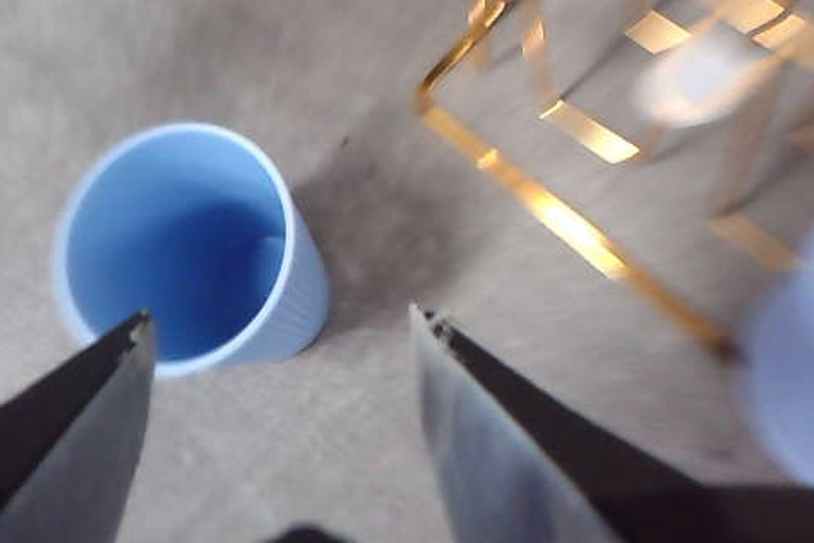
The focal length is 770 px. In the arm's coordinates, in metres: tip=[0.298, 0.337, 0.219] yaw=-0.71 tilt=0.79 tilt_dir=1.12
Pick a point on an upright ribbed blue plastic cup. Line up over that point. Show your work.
Upright ribbed blue plastic cup: pixel (189, 245)
Going straight down, the gripper lands at: (410, 425)
Error right in the image ≈ -0.083 m
Error up in the image ≈ 0.069 m
Image right, in the arm's axes = (cos(yaw), sin(yaw)) = (cos(-0.71), sin(-0.71)) = (0.758, -0.652)
Image up, in the arm's axes = (-sin(yaw), cos(yaw)) = (0.652, 0.758)
Move = error right × image right + error up × image up = -0.083 × (0.758, -0.652) + 0.069 × (0.652, 0.758) = (-0.018, 0.106) m
New position = tip + move = (0.298, 0.337) + (-0.018, 0.106) = (0.280, 0.443) m
Length of the move = √((-0.018)² + 0.106²) = 0.108 m
Lined up before moving (within 0.02 m)? 0.108 ≥ 0.02, so no
